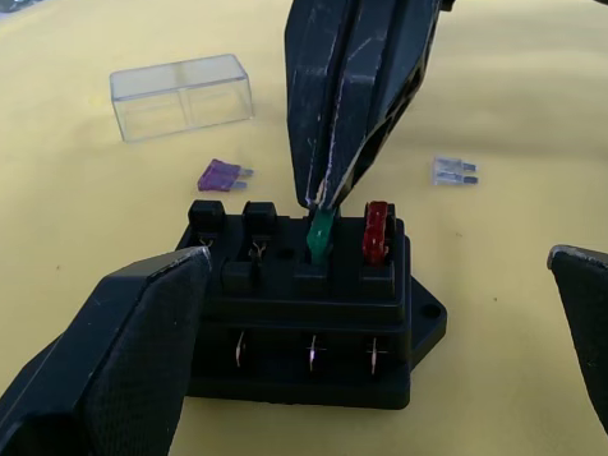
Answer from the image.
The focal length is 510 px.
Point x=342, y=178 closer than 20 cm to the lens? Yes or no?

yes

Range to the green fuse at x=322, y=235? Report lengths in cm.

12.3 cm

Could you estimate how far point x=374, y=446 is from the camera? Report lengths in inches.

4.6 in

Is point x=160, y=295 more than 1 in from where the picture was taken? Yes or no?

yes

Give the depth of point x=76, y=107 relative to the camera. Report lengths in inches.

11.2 in

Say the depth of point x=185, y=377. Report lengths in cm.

9.1 cm

